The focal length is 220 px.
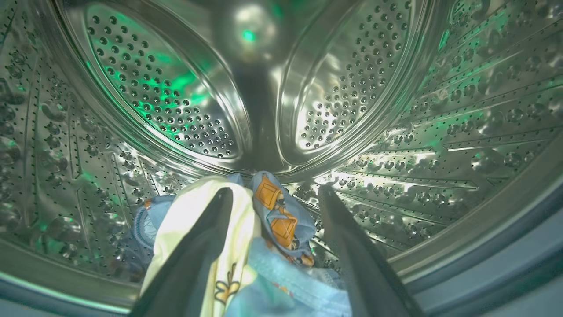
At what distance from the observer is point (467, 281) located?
4.69 inches

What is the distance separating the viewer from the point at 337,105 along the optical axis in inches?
13.49

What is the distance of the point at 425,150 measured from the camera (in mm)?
284

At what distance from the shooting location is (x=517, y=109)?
0.201 metres

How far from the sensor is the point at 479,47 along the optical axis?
234 mm

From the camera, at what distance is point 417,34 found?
28.6 centimetres

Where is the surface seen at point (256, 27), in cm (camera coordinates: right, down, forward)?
(-2.9, -15.1, 25.8)

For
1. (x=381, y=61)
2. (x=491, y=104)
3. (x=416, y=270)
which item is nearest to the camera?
(x=416, y=270)

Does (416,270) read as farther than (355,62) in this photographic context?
No

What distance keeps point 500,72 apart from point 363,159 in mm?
196

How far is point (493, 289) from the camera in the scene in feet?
0.355

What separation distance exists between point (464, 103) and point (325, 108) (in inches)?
6.95

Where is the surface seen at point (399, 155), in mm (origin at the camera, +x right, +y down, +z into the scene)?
(174, 4, 312)

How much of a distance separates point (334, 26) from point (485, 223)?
0.263 metres

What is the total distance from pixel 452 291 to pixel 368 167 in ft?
0.756

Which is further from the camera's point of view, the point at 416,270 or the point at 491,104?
the point at 491,104

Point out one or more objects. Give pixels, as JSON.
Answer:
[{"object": "clothes", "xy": [272, 211]}, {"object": "drum", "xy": [154, 88]}]

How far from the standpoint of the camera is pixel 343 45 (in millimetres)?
294
